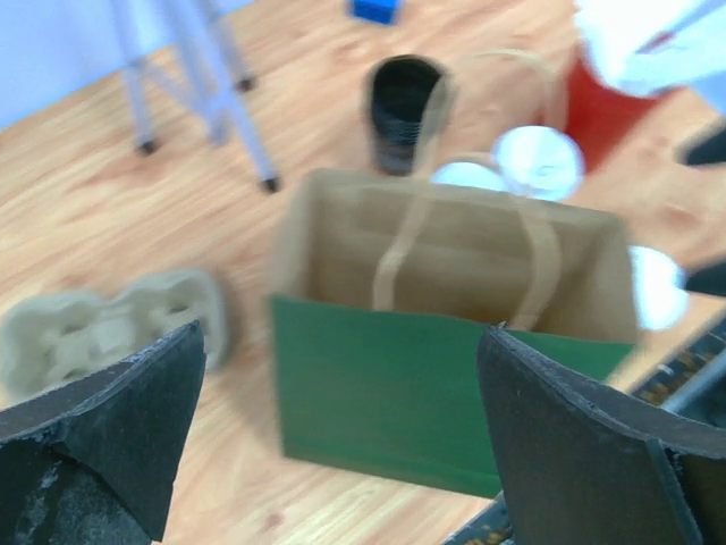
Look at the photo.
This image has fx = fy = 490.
Calculate the distance from the surface at (146,125) to the surface at (327,458).
approx. 427 mm
From the camera's point of view, is the surface at (201,274) more than 220 mm away? (yes/no)
yes
Looking at this photo, would you say the surface at (146,125) is nearer to the camera than the surface at (327,458)? (yes/no)
no
Say which is more distant from the camera: the surface at (339,437) or the surface at (193,56).
the surface at (193,56)
From the camera's point of view, which is nearer: the surface at (618,167) or the surface at (335,198)?
the surface at (335,198)
How distant is the surface at (335,198) from the surface at (339,437)?
approx. 200 mm
